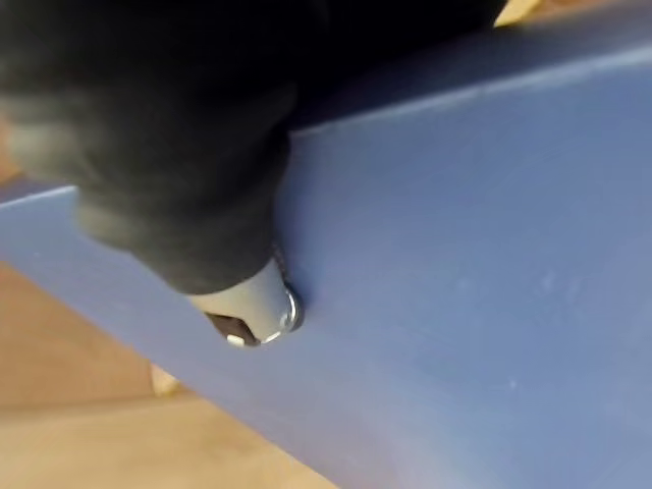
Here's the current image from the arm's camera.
Question: I'd like the distance from the camera to pixel (256, 212). Give it in mm. Answer in a sentence.
Answer: The camera is 65 millimeters from pixel (256, 212).

Question: depth from camera for pixel (118, 201)
Give it in mm. Answer in a sentence.
Answer: The depth is 52 millimeters.

Question: I'm trying to figure out if pixel (620, 440) or pixel (326, 165) is closer to the camera. Which? Answer in a sentence.
Answer: It looks like pixel (326, 165) is nearer.

Question: From the camera's point of view, is pixel (472, 341) or pixel (512, 448) farther away? Answer in a sentence.
Answer: It's pixel (512, 448).

Question: I'm checking: pixel (250, 322) further than 200 millimeters from the camera? Return a boolean.
Answer: false

Question: How far is pixel (326, 165) located from pixel (620, 440)? Give it in mm. Tell me briefly.
Answer: 126 millimeters

